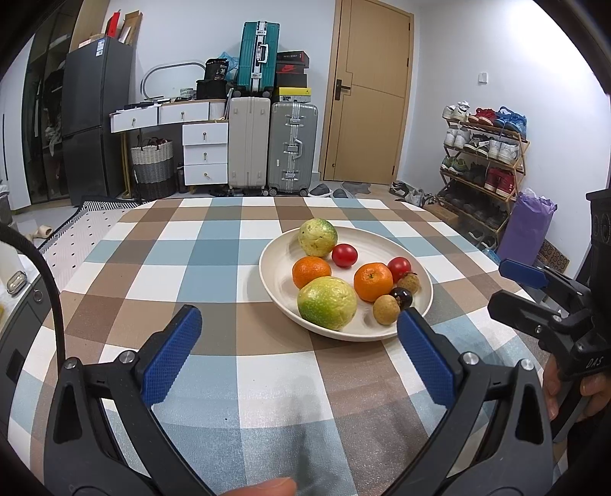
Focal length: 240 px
Relative to point (317, 337), how far back does point (361, 76) sit? Answer: About 1.65 m.
From where this photo was taken, how far away is point (322, 164)? Answer: About 2.26 m.
Between point (322, 164) and point (109, 233), what's the distance? Answer: About 2.16 m.
What's the camera depth reading for point (429, 81)? Answer: About 1.71 m.
At what distance from the camera does point (301, 141) appear? Answer: About 1.62 m.
